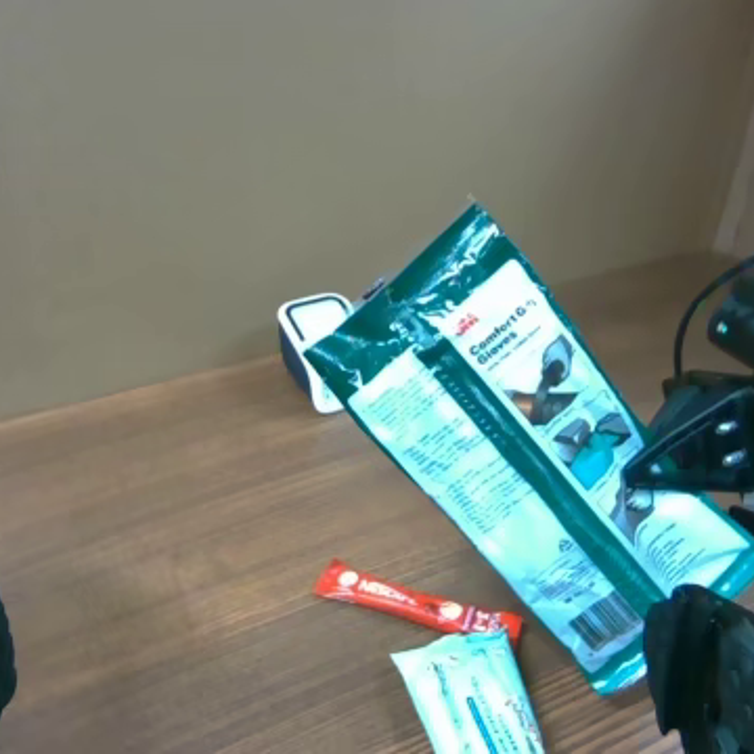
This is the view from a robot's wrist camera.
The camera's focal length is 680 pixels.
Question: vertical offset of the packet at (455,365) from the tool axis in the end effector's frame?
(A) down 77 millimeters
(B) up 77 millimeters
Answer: A

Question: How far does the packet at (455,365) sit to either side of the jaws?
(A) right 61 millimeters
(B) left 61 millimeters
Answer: A

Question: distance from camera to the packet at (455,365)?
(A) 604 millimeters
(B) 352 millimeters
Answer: B

